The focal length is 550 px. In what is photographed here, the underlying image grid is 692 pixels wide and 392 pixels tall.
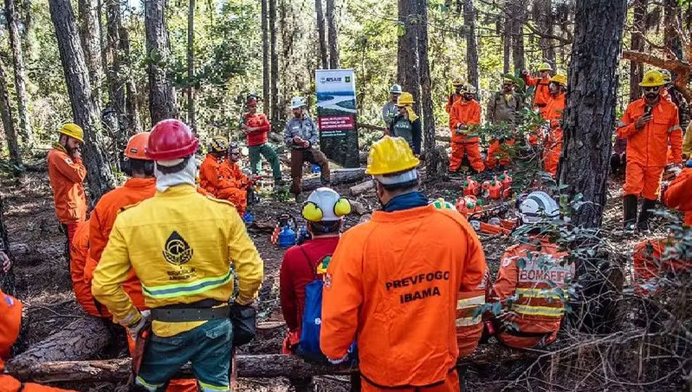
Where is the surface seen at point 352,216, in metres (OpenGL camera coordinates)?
(0.11, -0.35, -9.27)

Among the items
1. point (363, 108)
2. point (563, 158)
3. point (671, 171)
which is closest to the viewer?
point (563, 158)

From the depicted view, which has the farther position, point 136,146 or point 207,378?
point 136,146

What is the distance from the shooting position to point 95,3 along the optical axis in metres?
21.0

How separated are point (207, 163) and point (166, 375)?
5.14 m

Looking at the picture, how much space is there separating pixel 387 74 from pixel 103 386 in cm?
2037

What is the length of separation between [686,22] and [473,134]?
4451 mm

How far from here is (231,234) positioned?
10.3 ft

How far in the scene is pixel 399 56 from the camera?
1692 cm

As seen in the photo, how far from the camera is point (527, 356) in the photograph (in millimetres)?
3723

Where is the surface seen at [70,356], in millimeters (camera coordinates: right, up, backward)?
(-2271, -1322, -4496)

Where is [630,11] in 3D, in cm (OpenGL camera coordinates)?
(523, 339, -1002)

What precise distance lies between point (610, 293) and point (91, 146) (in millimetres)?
6605

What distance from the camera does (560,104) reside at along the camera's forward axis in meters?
9.81

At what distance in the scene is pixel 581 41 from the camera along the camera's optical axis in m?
3.94

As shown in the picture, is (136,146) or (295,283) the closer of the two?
(295,283)

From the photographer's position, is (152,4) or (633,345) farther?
(152,4)

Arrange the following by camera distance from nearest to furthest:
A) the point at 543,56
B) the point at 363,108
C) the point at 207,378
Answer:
the point at 207,378 < the point at 543,56 < the point at 363,108

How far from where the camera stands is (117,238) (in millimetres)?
3045

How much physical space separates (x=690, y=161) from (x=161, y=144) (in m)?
3.95

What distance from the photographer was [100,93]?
12.1m

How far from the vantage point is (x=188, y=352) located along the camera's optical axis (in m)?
3.17

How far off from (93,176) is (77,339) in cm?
347
